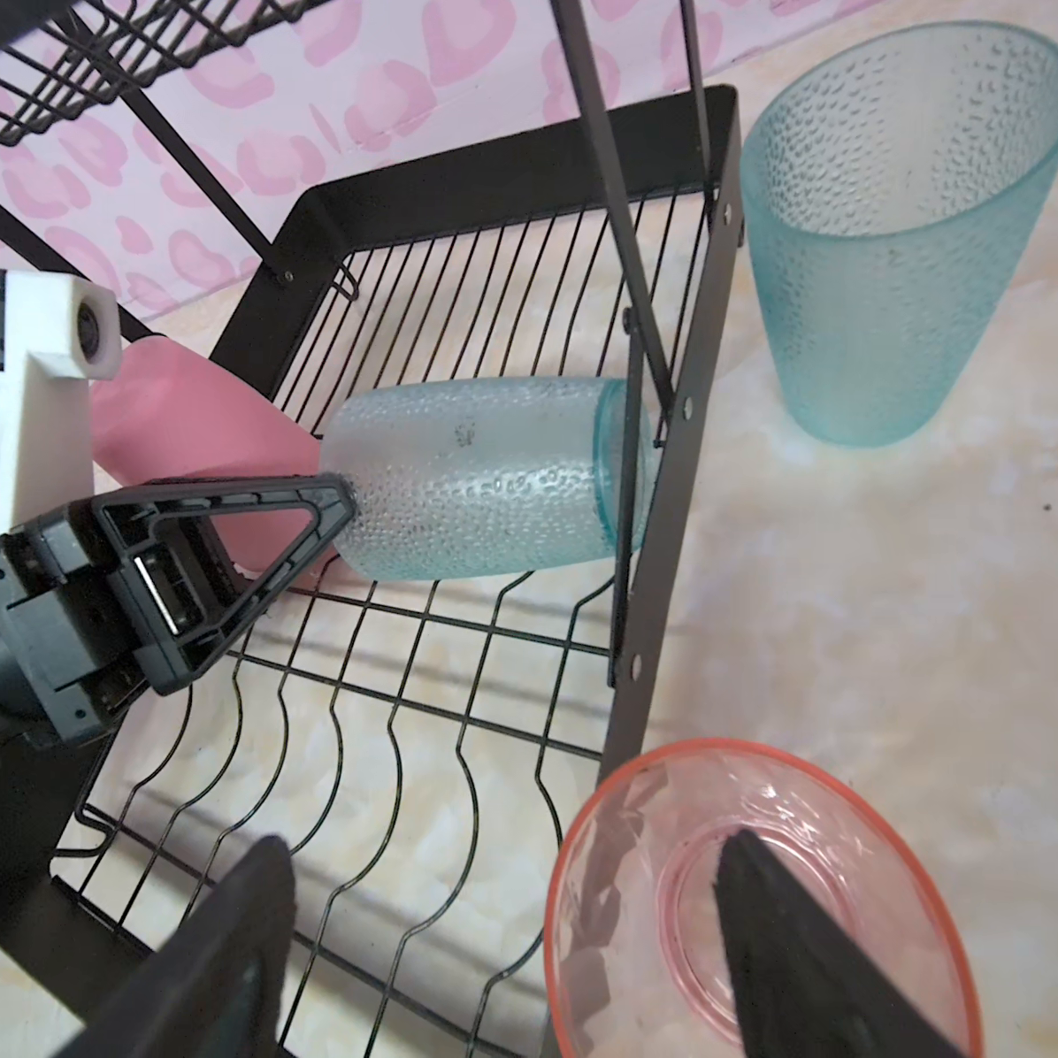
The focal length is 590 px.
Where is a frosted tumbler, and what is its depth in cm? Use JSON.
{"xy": [901, 157], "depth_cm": 20.2}
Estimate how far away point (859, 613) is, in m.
0.221
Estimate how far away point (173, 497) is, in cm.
19.9
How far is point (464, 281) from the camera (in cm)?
39.1
